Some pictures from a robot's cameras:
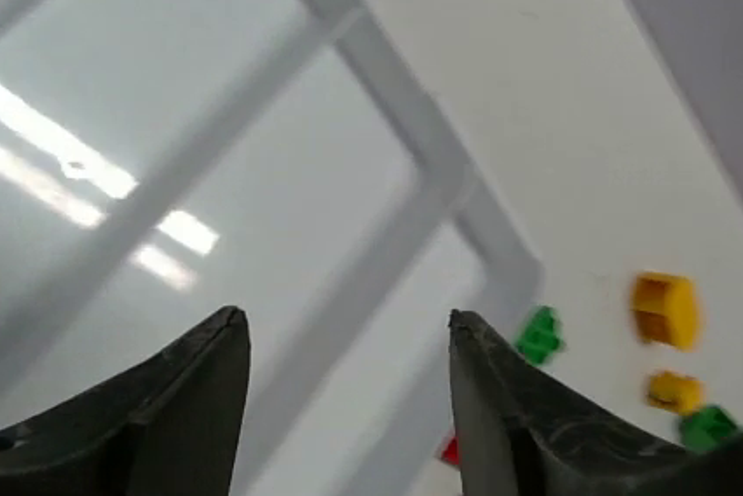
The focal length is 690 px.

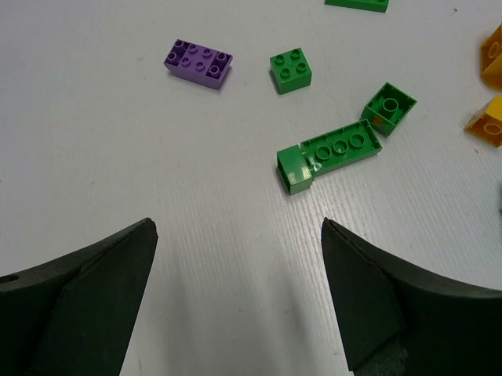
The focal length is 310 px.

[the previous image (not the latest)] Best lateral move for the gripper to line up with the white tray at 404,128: right.
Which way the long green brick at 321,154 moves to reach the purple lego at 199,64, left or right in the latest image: left.
